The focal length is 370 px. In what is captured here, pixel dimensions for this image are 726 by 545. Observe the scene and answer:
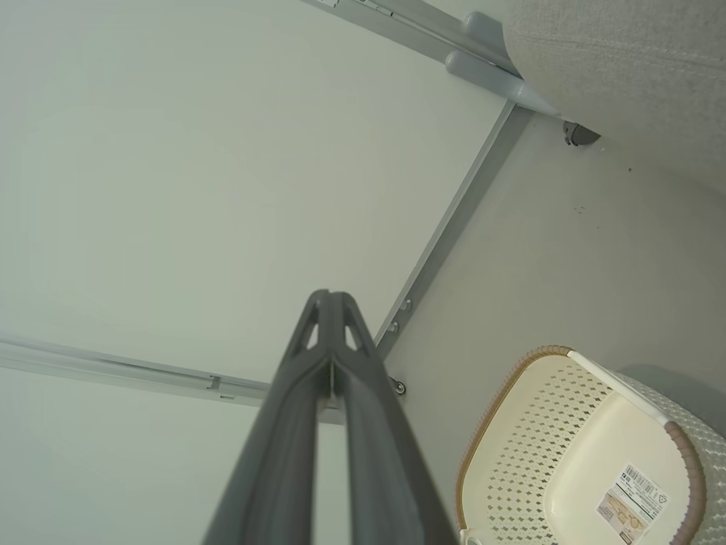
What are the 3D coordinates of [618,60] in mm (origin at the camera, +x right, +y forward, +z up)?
(171, 262, 142)

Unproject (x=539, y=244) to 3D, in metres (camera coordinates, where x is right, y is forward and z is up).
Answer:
(0.321, 0.720, 0.051)

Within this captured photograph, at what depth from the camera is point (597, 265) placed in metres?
0.608

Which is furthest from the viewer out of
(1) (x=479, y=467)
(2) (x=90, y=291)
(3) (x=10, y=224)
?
(2) (x=90, y=291)

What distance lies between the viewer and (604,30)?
0.266 meters

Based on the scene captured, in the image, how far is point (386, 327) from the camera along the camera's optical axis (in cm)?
107.1

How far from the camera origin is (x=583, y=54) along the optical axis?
293 mm

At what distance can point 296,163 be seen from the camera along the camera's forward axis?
0.775 metres

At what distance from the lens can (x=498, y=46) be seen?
0.707 metres

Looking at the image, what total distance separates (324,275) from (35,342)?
81.1cm

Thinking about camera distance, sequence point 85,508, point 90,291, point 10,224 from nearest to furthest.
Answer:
point 85,508 < point 10,224 < point 90,291

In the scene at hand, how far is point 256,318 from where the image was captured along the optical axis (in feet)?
3.198

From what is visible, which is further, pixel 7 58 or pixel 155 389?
pixel 155 389

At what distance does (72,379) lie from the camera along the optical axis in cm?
82.8

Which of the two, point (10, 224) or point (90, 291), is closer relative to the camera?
point (10, 224)

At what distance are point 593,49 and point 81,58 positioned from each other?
2.549ft

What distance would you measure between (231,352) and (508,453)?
29.71 inches

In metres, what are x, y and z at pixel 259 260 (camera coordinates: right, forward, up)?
(-0.252, 0.885, 0.030)

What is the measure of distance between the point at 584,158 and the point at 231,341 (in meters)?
0.903

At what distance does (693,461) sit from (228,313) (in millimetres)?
893

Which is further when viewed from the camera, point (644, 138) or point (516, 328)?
point (516, 328)

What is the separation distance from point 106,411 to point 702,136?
106.6cm

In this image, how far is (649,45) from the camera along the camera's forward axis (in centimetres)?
23.5
